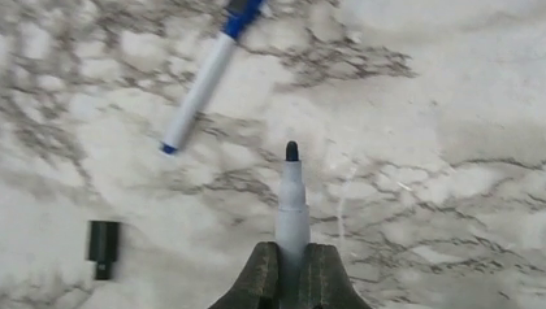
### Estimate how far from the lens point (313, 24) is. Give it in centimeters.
28.8cm

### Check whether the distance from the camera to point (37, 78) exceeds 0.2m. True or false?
true

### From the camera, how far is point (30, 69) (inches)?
15.3in

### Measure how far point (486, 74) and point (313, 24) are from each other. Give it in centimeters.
9.2cm

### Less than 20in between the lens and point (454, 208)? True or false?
true

